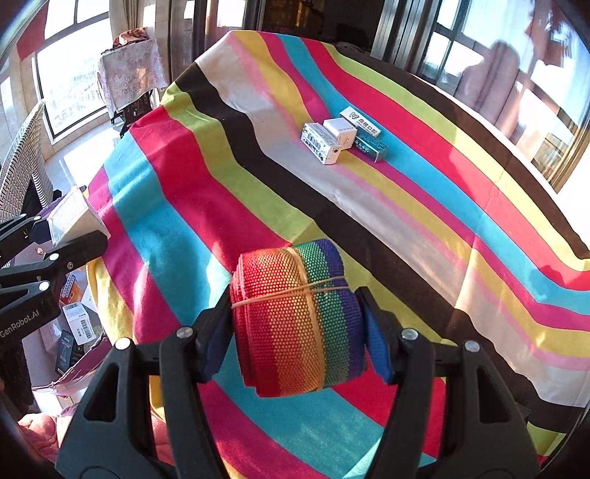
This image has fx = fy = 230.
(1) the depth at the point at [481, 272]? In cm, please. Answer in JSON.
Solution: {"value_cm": 24.2}
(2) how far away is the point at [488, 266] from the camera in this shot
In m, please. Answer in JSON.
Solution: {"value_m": 0.253}
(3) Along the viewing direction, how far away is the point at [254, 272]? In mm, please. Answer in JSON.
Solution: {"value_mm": 100}
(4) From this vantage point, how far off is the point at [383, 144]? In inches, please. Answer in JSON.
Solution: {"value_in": 13.3}
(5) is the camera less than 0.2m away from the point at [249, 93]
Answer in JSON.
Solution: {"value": false}
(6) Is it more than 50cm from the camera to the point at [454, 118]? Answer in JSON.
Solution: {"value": false}
